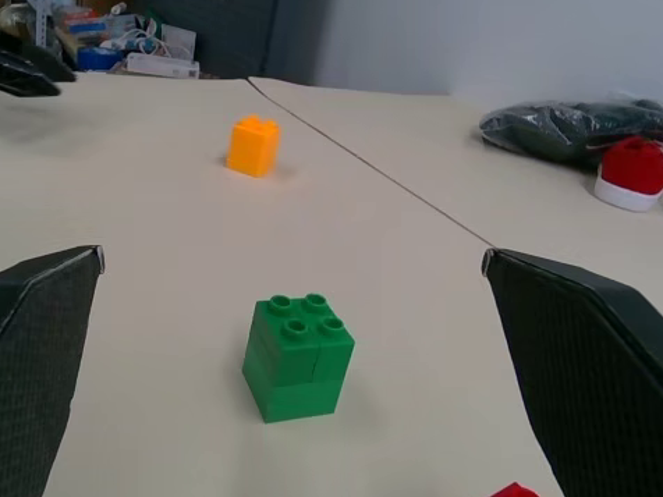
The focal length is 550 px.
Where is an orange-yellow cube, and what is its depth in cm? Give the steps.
Location: (256, 137)
Edges: (247, 173), (260, 120)
Size in pixels = √((260 - 247)² + (173 - 120)²) = 55 px
Actual size ≈ 4.3 cm
Depth = focal length · actual size / size in pixels = 550 · 4.3 / 55 = 43.0 cm
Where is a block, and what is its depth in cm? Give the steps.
Location: (300, 348)
Edges: (297, 300), (301, 417)
Size in pixels = √((301 - 297)² + (417 - 300)²) = 117 px
Actual size ≈ 4.5 cm
Depth = focal length · actual size / size in pixels = 550 · 4.5 / 117 = 21.2 cm
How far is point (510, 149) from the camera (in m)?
0.667
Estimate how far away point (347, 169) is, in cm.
50.0
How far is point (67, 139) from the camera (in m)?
0.438
